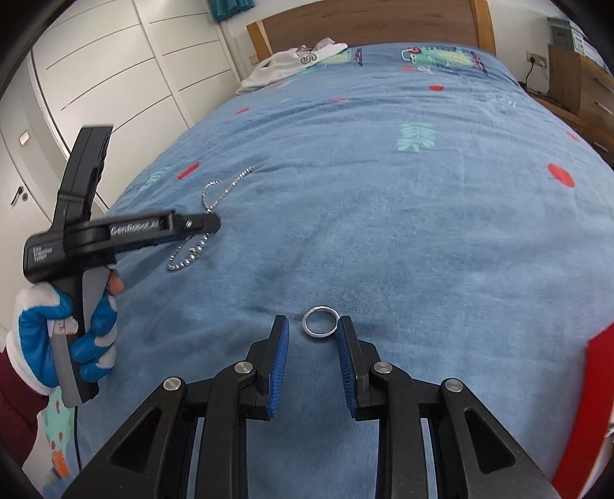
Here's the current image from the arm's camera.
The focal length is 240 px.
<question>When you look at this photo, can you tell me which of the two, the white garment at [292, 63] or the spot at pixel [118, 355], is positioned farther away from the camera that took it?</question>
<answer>the white garment at [292, 63]</answer>
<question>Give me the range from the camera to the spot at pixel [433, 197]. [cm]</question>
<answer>16.5 cm</answer>
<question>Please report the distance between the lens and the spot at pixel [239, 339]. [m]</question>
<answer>0.133 m</answer>
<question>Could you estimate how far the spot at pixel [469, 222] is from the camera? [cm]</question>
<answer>14.0 cm</answer>
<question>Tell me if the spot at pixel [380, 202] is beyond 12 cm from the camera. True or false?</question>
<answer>true</answer>
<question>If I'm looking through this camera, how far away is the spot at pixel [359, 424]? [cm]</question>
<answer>8.8 cm</answer>
